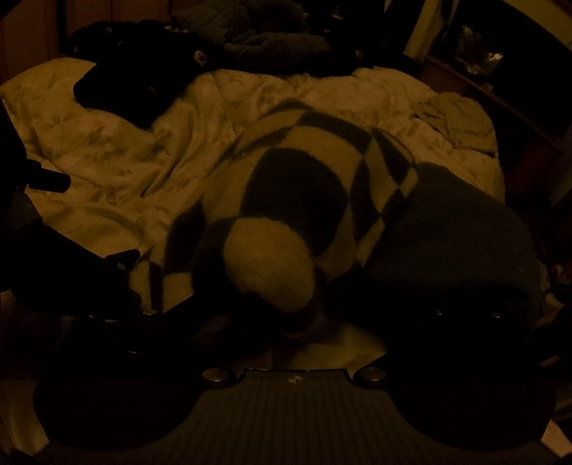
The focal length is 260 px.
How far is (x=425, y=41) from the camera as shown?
1.24 metres

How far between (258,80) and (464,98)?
25.36 inches

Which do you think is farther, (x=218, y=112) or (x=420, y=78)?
(x=420, y=78)

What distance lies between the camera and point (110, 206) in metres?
0.24

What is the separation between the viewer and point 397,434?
38 millimetres

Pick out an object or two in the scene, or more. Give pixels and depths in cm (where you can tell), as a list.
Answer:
- small crumpled light cloth (461, 122): 60.0 cm
- dark blue cloth (465, 229)

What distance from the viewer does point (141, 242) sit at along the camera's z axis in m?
0.24

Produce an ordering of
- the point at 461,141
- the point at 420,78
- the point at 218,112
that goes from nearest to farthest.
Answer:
the point at 218,112, the point at 461,141, the point at 420,78

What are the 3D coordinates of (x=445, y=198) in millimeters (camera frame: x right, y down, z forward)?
(157, -39, 248)

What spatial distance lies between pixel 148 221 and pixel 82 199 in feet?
0.40

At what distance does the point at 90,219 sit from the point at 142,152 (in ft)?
0.63

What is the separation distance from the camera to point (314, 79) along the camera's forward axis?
0.64 metres

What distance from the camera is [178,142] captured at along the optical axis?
387 mm

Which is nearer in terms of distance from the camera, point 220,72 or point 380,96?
point 220,72

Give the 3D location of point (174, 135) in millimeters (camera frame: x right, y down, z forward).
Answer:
(-197, -163, 383)

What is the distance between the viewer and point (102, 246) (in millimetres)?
206

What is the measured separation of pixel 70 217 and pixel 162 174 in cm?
19.6

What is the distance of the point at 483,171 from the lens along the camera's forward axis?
0.53m
